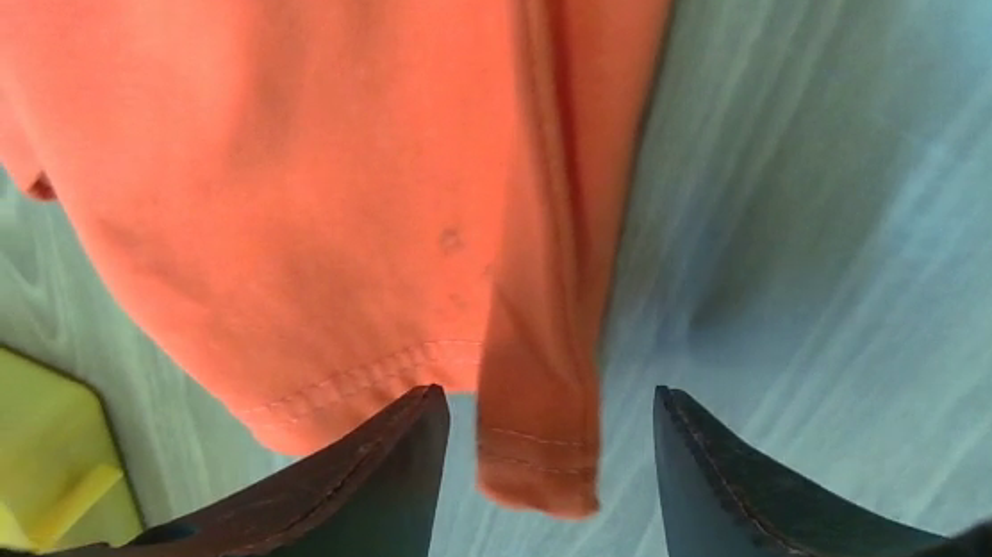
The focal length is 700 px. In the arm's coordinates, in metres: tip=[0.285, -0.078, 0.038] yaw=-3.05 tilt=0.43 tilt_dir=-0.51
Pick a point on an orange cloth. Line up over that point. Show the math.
Orange cloth: at (327, 120)
Going straight down, the gripper lands at: (548, 398)
Offset right in the picture ≈ -0.044 m
Offset up in the picture ≈ 0.055 m
Picture right, in the arm's axes = (cos(yaw), sin(yaw)) = (cos(-3.05), sin(-3.05)) = (-0.996, -0.091)
Picture up, in the arm's axes = (-sin(yaw), cos(yaw)) = (0.091, -0.996)
Move = offset right × picture right + offset up × picture up = -0.044 × (-0.996, -0.091) + 0.055 × (0.091, -0.996) = (0.049, -0.051) m
New position = tip + move = (0.285, -0.078) + (0.049, -0.051) = (0.334, -0.129) m
Length of the move = √(0.049² + (-0.051)²) = 0.071 m
Lined up to begin with (within 0.02 m)? 0.071 ≥ 0.02, so no
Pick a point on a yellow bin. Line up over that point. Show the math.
Yellow bin: at (65, 495)
Going straight down, the gripper lands at: (548, 398)
Offset right in the picture ≈ -0.193 m
Offset up in the picture ≈ -0.101 m
Picture right, in the arm's axes = (cos(yaw), sin(yaw)) = (cos(-3.05), sin(-3.05)) = (-0.996, -0.091)
Picture up, in the arm's axes = (-sin(yaw), cos(yaw)) = (0.091, -0.996)
Move = offset right × picture right + offset up × picture up = -0.193 × (-0.996, -0.091) + (-0.101) × (0.091, -0.996) = (0.183, 0.118) m
New position = tip + move = (0.285, -0.078) + (0.183, 0.118) = (0.468, 0.040) m
Length of the move = √(0.183² + 0.118²) = 0.218 m
Lined up to begin with (within 0.02 m)? 0.218 ≥ 0.02, so no
